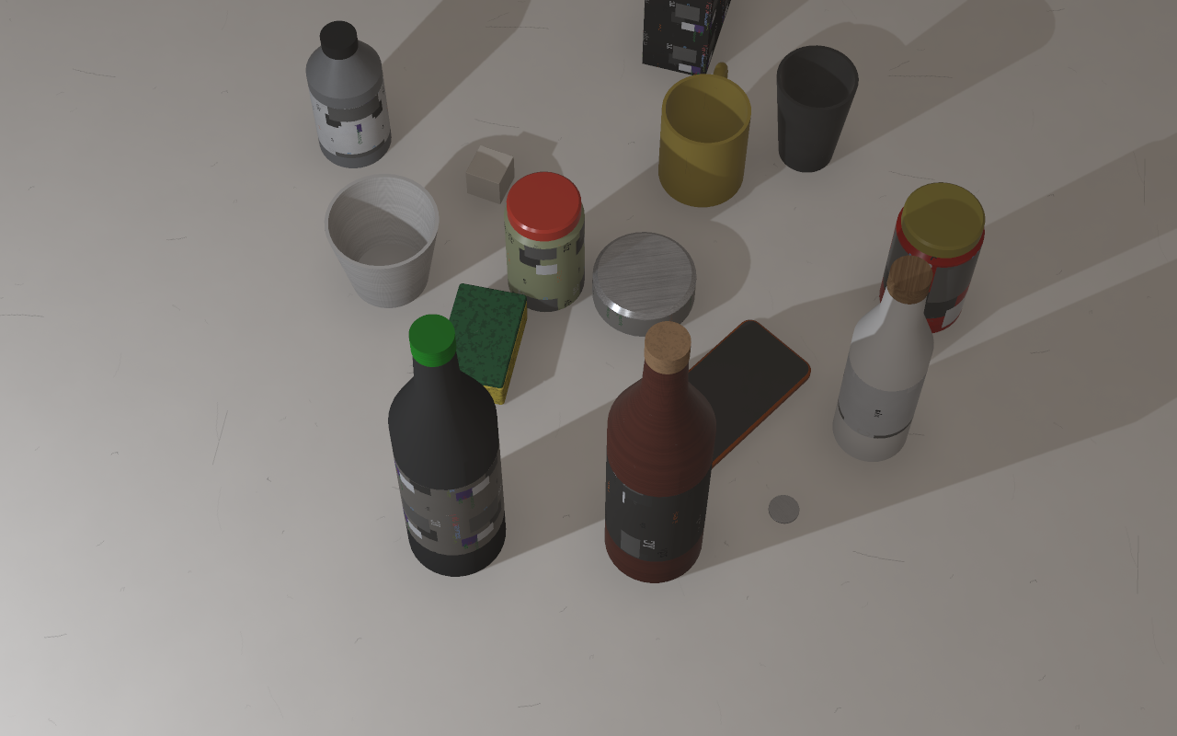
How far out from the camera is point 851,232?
1.689 metres

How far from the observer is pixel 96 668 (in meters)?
1.493

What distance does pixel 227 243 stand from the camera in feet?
5.518

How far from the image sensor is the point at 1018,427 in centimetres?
159.7

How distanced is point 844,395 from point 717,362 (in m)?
0.128

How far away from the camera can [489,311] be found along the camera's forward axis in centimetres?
160.9

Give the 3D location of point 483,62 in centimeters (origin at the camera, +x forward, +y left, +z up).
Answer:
(177.8, 9.4, 27.3)

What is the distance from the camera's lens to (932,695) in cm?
148.5

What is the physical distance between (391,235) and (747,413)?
13.22 inches

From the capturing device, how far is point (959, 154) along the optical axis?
1.730 m

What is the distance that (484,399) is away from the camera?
1.375 meters

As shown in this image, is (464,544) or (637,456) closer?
(637,456)

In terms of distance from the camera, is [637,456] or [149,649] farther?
[149,649]

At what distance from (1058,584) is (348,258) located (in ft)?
1.991

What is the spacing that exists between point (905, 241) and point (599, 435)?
0.285 meters

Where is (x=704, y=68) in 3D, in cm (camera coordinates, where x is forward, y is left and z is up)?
(175.7, -10.2, 26.4)

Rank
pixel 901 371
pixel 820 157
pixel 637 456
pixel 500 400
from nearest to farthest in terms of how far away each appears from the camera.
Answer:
pixel 637 456 → pixel 901 371 → pixel 500 400 → pixel 820 157
